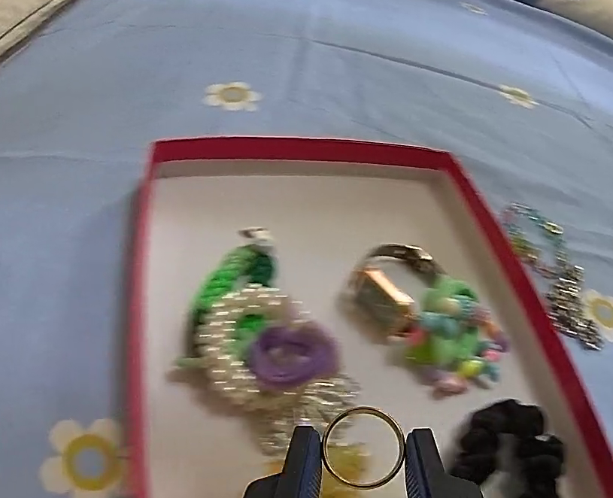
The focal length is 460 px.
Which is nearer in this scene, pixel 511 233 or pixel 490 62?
pixel 511 233

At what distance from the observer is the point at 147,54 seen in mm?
421

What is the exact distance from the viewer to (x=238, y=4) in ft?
1.739

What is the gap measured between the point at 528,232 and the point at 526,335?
11.1cm

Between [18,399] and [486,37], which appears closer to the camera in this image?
[18,399]

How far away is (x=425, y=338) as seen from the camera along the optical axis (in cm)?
22.0

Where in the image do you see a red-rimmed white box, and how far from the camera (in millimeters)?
(481, 221), 296 millimeters

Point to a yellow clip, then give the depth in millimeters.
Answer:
(342,492), 169 millimeters

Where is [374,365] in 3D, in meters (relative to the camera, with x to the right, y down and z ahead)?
(0.034, 0.058, 0.226)

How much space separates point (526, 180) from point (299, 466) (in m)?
0.351

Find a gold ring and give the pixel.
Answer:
(365,448)

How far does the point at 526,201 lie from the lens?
0.351 metres

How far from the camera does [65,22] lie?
47.4cm

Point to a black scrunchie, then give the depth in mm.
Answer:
(511, 462), 191 mm

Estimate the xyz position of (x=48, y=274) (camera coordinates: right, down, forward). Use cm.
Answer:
(-14.7, 0.9, 23.6)

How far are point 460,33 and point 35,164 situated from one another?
21.72 inches

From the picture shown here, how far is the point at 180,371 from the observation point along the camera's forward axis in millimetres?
207

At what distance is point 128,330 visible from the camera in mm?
219

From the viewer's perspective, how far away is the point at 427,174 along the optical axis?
0.338m

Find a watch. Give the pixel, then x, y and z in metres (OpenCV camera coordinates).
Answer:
[383, 289], at (0.039, 0.020, 0.232)

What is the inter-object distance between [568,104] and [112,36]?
1.783 feet

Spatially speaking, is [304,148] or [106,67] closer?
[304,148]
